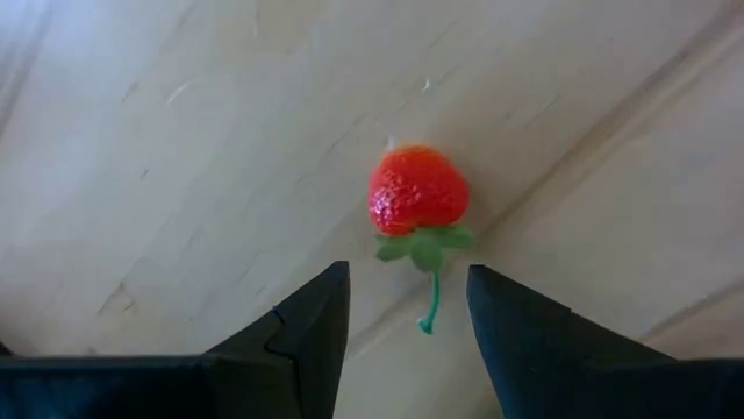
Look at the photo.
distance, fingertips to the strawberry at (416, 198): 26 mm.
